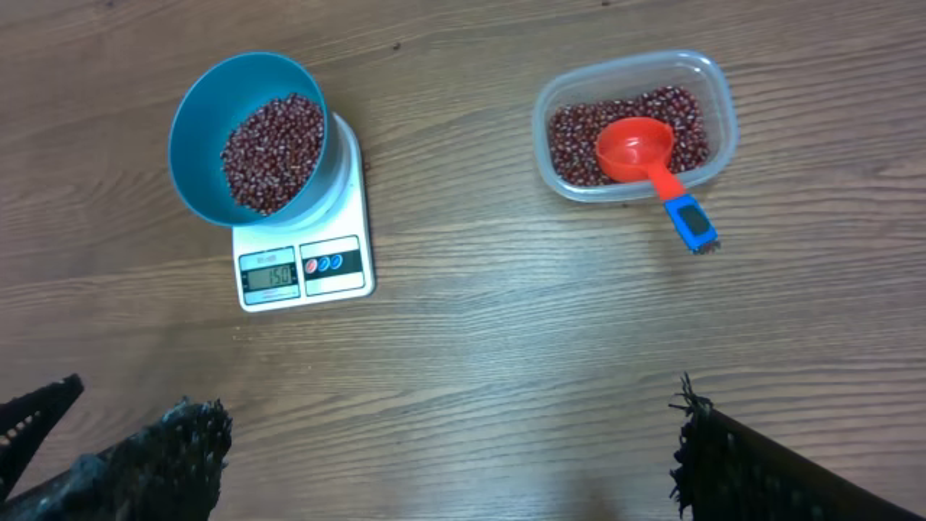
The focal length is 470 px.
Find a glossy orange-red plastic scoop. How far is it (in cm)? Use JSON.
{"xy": [634, 143], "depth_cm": 41.2}
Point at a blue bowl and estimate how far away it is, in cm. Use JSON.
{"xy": [258, 77], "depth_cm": 46.7}
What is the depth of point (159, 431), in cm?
7.6
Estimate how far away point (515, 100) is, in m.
0.49
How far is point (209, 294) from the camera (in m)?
0.53
